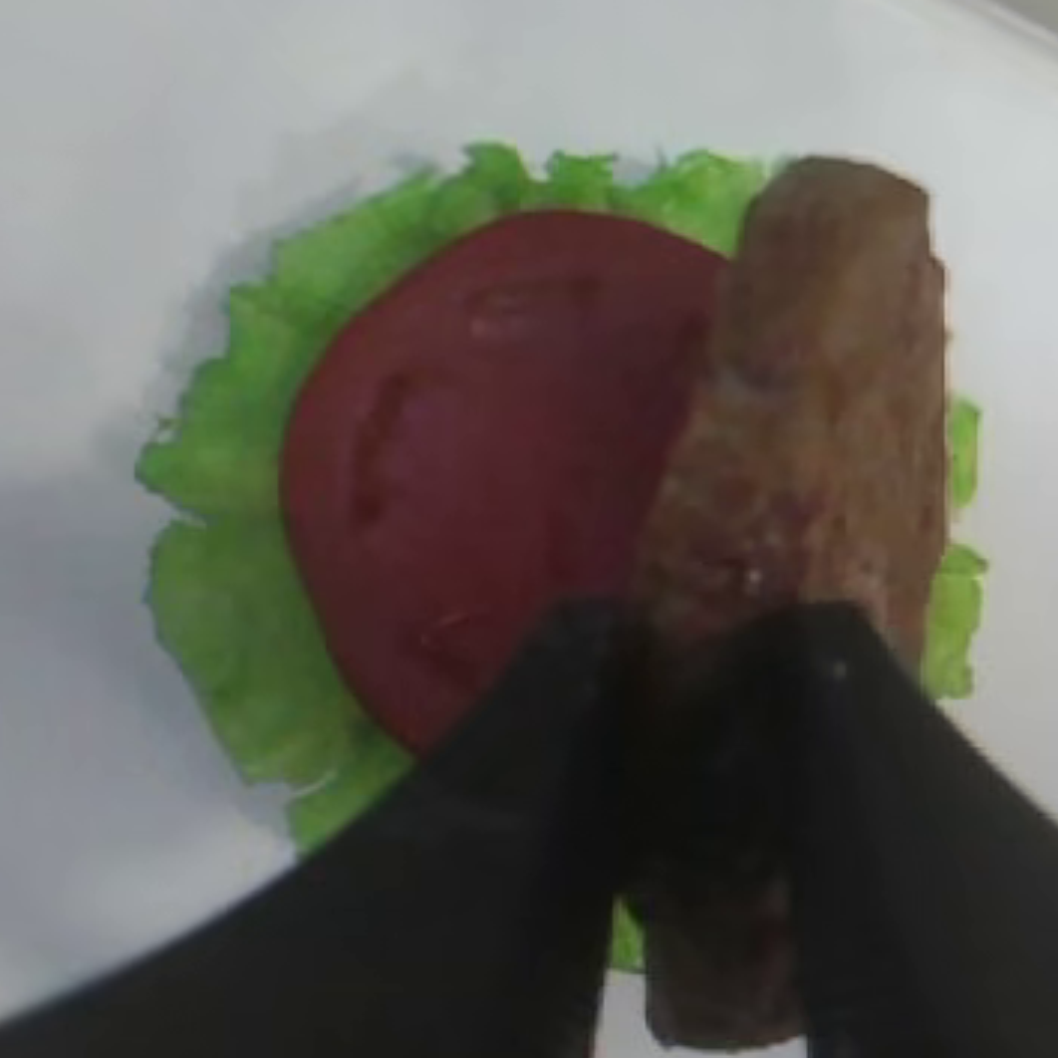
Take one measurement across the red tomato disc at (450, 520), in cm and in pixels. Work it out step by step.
Actual size ≈ 7.5 cm
Edge pixels: (380, 721), (558, 214)
Size in pixels = √((558 − 380)² + (721 − 214)²) = 537 px
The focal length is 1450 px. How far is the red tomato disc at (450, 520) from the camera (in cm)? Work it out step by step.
Depth = focal length × actual size ÷ size in pixels = 1450 × 7.5 ÷ 537 = 20.3 cm
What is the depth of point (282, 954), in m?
0.067
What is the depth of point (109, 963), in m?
0.229
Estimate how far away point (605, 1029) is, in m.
0.236
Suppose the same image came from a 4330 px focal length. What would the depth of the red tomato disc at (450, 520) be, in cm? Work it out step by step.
Depth = focal length × actual size ÷ size in pixels = 4330 × 7.5 ÷ 537 = 60.5 cm
